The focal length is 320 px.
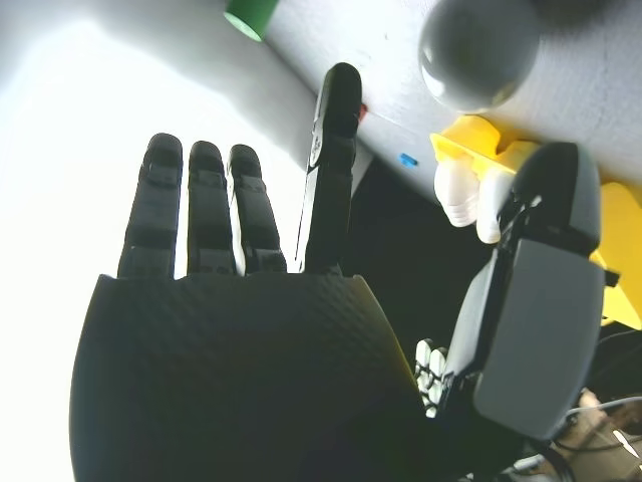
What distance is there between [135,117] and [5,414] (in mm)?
422

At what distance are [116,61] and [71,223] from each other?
192mm

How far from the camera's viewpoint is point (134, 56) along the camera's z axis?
0.343m

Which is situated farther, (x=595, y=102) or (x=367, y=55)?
(x=367, y=55)

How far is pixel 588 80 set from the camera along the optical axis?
14.2 cm

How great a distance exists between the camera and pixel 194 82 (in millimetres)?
398

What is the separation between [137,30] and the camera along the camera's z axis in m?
0.332

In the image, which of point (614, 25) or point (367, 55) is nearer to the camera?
point (614, 25)

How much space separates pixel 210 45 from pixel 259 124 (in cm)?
12.3

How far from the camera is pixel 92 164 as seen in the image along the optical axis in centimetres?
36.1

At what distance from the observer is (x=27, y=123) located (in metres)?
0.307

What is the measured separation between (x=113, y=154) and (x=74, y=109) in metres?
0.058

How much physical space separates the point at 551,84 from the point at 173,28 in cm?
39.2

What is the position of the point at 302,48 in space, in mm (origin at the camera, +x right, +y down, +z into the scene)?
(-24, -245, 365)

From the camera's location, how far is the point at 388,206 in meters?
0.824

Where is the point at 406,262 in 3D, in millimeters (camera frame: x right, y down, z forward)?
(210, 9, 802)

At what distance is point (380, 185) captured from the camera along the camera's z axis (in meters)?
0.827

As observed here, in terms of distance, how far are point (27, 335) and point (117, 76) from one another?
0.332 meters

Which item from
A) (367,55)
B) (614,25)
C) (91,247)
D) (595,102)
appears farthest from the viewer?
(91,247)

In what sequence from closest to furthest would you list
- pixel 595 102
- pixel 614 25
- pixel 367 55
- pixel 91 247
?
pixel 614 25 → pixel 595 102 → pixel 367 55 → pixel 91 247

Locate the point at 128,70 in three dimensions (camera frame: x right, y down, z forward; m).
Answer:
(-0.218, -0.212, 0.346)

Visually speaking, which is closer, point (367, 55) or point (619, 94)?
point (619, 94)

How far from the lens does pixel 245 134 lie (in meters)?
0.477
